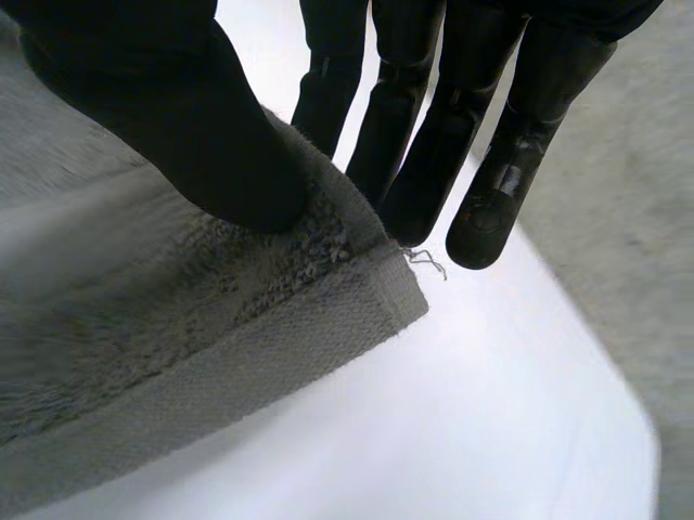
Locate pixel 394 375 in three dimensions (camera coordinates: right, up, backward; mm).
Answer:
(37, -86, -309)

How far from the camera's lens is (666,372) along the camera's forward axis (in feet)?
1.800

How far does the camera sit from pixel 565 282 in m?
0.593

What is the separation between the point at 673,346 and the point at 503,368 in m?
0.297

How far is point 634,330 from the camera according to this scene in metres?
0.557

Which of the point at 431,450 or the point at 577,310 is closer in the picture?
the point at 431,450

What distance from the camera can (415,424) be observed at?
11.83 inches

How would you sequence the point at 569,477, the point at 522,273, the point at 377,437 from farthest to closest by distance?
1. the point at 522,273
2. the point at 569,477
3. the point at 377,437

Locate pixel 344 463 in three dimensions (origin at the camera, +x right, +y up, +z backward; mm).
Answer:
(1, -122, -252)

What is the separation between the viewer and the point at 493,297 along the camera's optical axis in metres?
0.457

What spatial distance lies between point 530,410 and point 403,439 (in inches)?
7.02

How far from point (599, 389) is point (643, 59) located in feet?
1.270

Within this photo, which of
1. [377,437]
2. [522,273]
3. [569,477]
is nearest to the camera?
[377,437]

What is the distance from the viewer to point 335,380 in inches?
10.87

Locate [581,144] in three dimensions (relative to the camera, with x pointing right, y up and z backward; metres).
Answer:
(0.300, 0.141, -0.533)

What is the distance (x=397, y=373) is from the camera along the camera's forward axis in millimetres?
312

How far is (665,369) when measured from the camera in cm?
54.9

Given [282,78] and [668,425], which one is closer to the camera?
[282,78]

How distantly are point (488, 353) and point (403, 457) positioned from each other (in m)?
0.158

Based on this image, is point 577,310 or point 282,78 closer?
point 282,78

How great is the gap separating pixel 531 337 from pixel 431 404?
0.208 meters

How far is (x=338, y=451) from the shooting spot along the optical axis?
0.831 feet

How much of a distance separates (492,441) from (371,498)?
5.53 inches
